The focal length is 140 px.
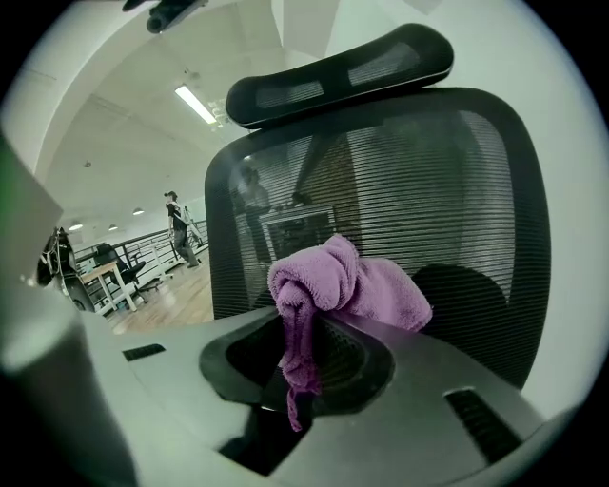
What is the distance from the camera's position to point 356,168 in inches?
5.60

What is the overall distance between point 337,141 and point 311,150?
3.5 cm

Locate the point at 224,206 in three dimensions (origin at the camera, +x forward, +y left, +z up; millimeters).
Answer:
(209, 123, 50)

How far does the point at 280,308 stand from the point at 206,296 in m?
2.006

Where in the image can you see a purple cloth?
(353, 285)

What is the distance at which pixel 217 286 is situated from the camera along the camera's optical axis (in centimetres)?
18.9

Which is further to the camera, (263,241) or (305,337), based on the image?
(263,241)

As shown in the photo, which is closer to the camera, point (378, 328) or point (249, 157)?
point (378, 328)

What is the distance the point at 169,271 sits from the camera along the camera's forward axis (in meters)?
2.771

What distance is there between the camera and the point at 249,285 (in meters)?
0.171

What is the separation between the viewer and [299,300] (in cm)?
8.7

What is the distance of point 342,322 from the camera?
0.074m

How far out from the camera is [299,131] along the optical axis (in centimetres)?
17.8

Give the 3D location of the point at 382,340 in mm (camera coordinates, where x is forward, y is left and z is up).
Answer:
(56, -39, -50)

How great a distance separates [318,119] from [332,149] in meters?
0.065

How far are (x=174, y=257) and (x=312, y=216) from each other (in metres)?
4.702

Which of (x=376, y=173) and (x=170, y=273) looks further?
(x=170, y=273)

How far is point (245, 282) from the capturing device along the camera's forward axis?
0.174 m
